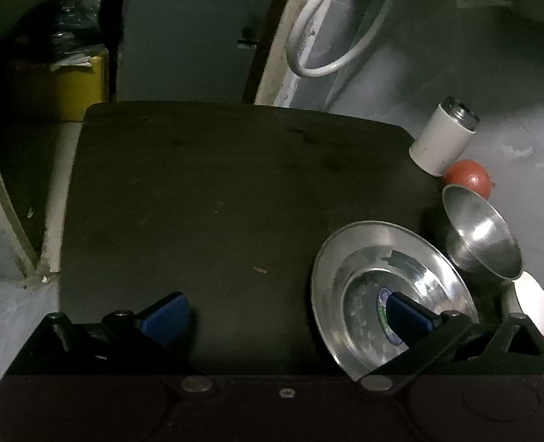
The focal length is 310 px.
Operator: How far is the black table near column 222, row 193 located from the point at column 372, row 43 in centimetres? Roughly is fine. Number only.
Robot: 50
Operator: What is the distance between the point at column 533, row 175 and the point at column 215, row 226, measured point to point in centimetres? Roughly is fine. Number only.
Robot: 39
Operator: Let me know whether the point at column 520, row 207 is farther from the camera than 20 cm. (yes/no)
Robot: Yes.
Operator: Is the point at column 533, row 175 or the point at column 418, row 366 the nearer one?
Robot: point at column 418, row 366
